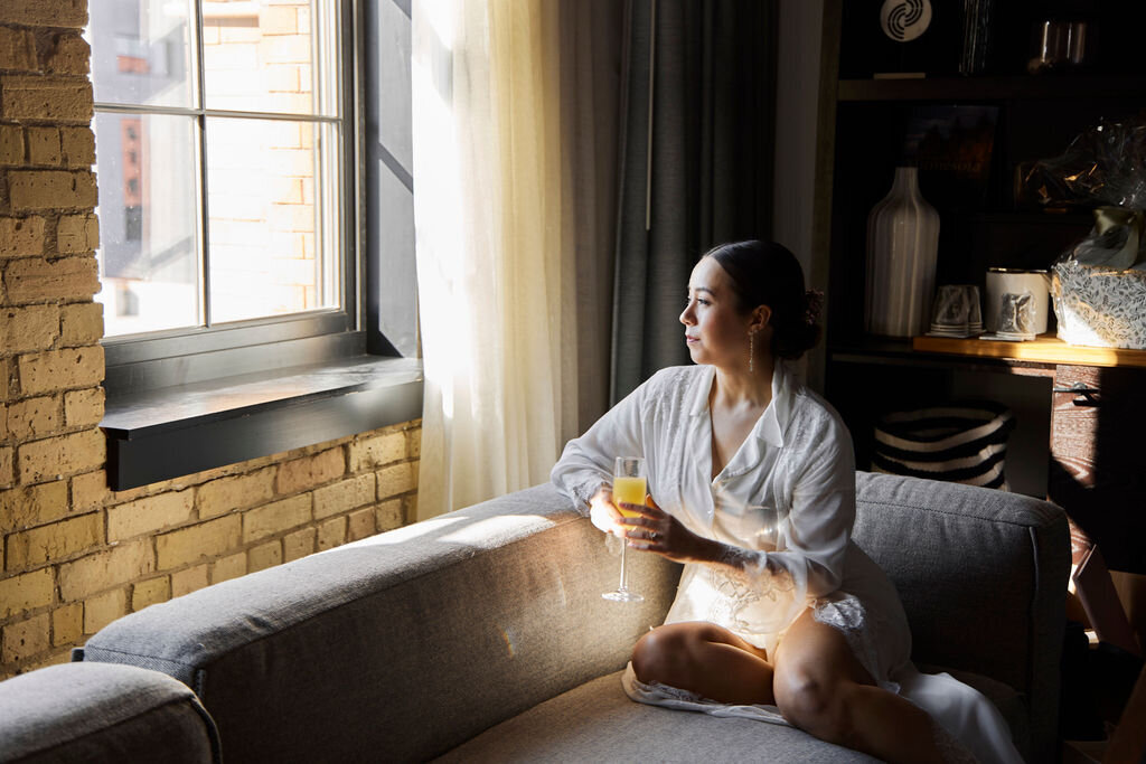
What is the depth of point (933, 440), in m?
3.039
